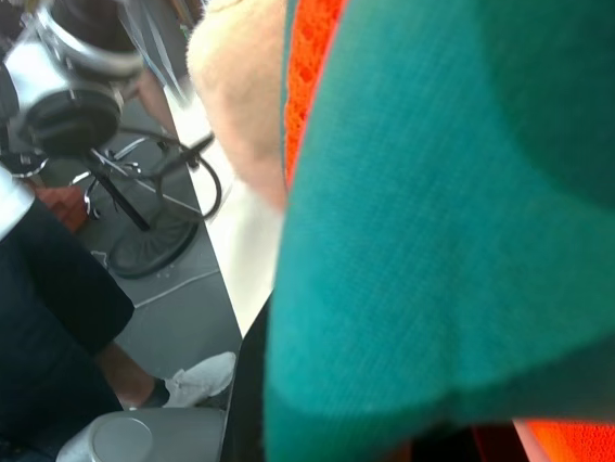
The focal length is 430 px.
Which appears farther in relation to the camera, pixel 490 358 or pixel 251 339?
pixel 251 339

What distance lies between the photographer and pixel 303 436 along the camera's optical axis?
0.185ft

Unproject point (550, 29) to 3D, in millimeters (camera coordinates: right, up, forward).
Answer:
(29, 24, 50)

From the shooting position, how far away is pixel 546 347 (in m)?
0.05

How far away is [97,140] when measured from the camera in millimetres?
309

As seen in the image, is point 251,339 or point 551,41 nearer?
point 551,41

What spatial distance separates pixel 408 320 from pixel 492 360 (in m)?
0.01

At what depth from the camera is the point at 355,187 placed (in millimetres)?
55

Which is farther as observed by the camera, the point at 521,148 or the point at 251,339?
the point at 251,339

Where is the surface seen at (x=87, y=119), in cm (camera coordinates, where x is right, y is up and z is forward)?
(-15.1, 7.7, 29.4)

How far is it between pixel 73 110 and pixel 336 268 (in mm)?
295

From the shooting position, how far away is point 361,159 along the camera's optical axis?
55 mm

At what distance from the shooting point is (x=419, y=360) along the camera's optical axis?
5.3cm

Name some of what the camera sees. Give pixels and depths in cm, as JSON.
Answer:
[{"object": "teal fabric", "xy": [463, 200], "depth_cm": 5.1}]

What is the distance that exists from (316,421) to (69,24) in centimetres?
29.1

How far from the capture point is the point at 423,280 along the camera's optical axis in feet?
0.17

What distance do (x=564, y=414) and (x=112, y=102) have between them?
315 millimetres

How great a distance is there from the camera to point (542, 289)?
0.168ft
